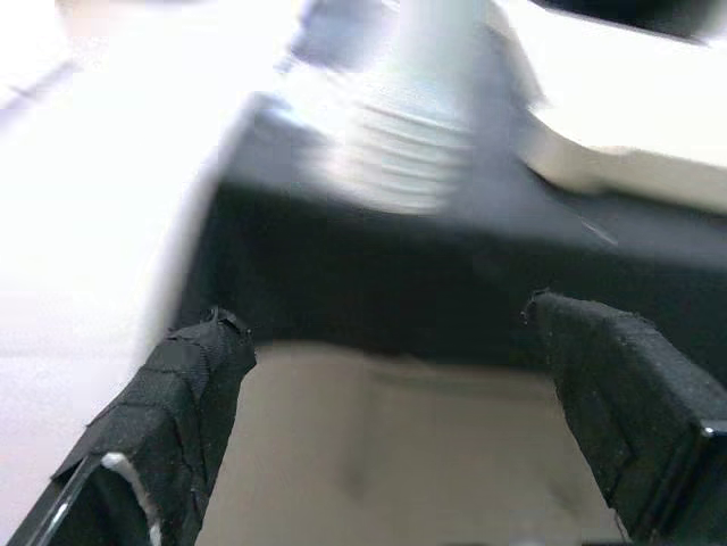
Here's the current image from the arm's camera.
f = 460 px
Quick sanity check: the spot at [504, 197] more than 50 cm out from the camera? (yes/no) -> No
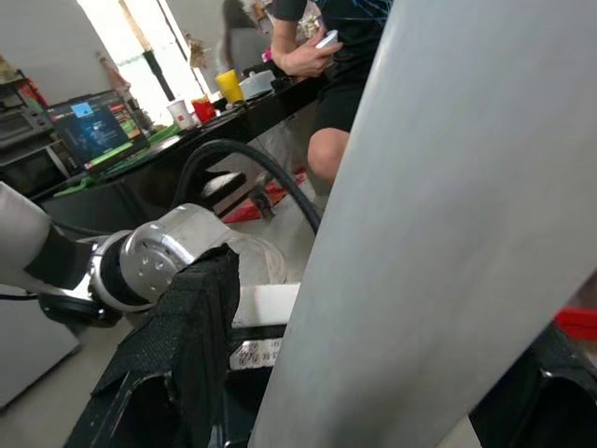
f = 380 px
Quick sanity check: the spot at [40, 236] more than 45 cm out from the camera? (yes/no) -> No
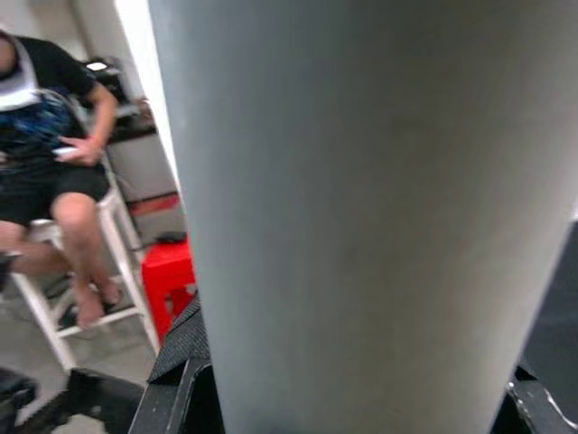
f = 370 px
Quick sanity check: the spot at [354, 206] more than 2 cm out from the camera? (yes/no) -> Yes
